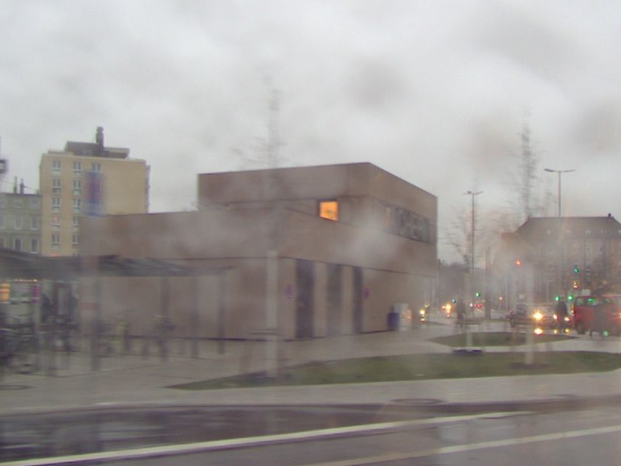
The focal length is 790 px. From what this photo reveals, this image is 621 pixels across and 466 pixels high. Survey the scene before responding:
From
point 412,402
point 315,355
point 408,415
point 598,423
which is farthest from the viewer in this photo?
point 315,355

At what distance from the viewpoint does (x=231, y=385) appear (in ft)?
44.1

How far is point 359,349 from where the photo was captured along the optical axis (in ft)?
77.1

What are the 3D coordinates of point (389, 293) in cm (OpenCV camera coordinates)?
(392, 294, 3949)

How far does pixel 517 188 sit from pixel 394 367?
498 cm

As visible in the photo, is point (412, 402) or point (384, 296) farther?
point (384, 296)

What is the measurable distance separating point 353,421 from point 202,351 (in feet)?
41.6

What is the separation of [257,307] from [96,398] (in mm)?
17112

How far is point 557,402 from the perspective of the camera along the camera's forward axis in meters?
11.1

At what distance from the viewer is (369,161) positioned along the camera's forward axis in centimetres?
3681

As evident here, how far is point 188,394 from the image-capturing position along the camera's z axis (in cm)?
1145

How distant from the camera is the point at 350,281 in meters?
35.3

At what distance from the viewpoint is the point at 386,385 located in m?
12.9

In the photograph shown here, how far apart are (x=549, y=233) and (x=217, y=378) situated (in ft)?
27.3

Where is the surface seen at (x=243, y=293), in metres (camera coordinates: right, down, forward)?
(-2.44, 2.12, 28.29)

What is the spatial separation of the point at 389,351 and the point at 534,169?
754cm

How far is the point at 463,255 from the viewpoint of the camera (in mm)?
24679

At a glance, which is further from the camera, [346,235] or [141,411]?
[346,235]

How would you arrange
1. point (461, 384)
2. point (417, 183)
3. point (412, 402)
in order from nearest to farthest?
point (412, 402), point (461, 384), point (417, 183)

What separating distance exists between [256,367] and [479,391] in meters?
8.25

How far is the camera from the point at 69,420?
35.7 feet

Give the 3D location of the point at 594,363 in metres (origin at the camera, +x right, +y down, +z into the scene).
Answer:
(6.23, 2.75, 17.39)

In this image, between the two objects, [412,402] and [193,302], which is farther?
[193,302]
